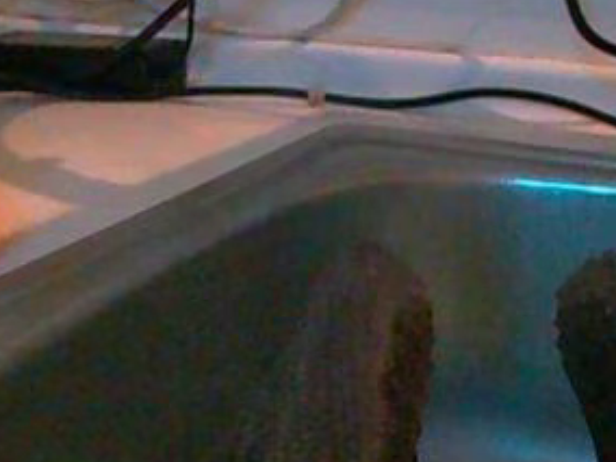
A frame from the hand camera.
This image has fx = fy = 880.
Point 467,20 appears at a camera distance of 51.0 cm.
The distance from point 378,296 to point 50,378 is 21.9 cm.
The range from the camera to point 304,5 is 55.8 cm.
